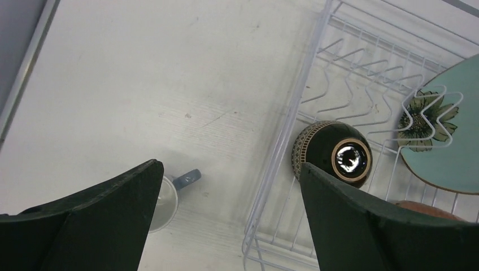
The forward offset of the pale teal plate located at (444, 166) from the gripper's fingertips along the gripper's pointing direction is 9.9 centimetres.
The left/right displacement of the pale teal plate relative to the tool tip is 28.3 centimetres to the right.
